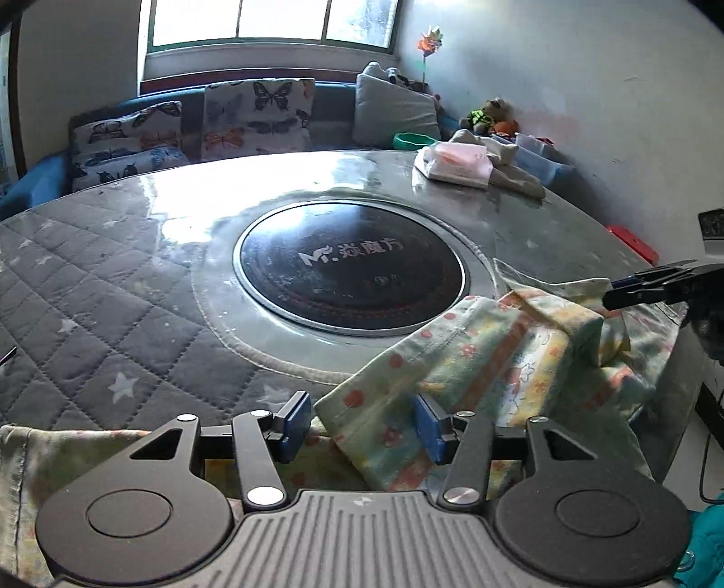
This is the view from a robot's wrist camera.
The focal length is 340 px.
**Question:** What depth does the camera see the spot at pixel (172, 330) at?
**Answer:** Approximately 0.223 m

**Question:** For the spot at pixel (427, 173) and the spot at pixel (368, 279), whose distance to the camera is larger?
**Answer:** The spot at pixel (427, 173)

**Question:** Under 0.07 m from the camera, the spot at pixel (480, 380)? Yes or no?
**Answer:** No

